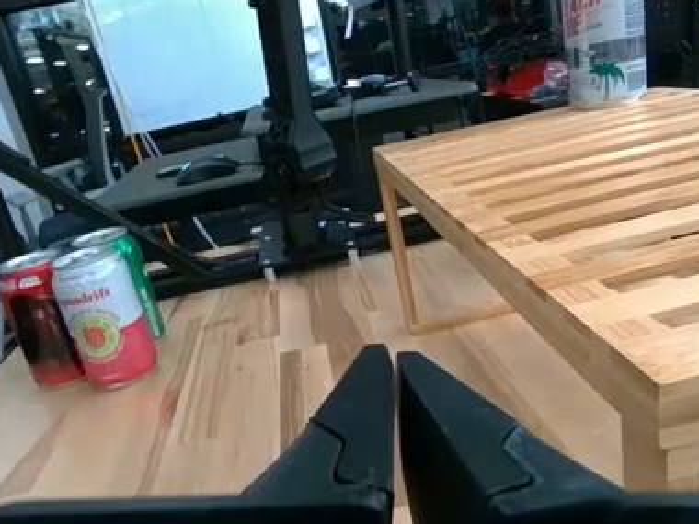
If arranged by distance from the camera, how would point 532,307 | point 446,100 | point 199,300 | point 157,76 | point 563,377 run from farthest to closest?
1. point 157,76
2. point 446,100
3. point 199,300
4. point 563,377
5. point 532,307

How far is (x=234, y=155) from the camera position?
1.268m

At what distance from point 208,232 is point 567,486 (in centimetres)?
118.5

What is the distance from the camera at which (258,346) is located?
57.8cm

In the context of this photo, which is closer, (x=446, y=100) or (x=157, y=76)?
(x=446, y=100)

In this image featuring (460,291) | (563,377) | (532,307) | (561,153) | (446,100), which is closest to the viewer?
(532,307)

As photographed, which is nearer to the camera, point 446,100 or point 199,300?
point 199,300

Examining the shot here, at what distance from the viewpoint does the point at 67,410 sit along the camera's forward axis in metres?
0.528

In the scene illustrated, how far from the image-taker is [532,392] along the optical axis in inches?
16.54

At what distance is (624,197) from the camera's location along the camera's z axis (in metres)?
0.251

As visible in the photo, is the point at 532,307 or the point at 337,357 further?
the point at 337,357

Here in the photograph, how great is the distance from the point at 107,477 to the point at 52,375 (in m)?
0.181

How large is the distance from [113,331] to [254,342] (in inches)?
5.19

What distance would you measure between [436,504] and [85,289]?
497mm

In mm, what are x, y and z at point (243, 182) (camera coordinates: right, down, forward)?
(-203, -152, 1150)

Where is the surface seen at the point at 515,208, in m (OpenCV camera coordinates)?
(0.074, -0.024, 0.264)

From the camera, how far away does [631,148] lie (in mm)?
325

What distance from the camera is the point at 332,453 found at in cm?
6.6

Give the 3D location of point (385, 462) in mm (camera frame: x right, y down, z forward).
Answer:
(4, 22, 64)

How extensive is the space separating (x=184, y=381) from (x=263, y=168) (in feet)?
1.002

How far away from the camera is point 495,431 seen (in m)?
0.072

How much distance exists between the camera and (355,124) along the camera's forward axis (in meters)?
1.146

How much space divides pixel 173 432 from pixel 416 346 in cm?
21.2
